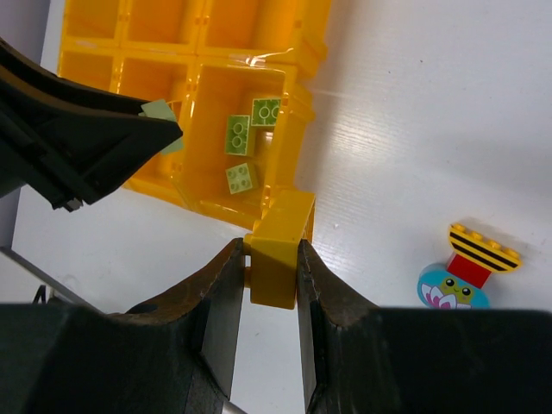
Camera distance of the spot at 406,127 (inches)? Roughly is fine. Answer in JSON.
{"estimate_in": 14}
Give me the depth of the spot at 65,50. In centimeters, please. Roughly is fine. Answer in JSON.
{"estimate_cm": 45}
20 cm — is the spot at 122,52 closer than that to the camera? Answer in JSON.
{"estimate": false}
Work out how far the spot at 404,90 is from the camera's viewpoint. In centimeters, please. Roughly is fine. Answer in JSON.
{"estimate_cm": 35}
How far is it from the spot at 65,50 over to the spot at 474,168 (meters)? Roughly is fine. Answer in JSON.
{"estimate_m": 0.53}
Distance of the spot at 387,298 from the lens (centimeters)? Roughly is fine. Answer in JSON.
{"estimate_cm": 36}
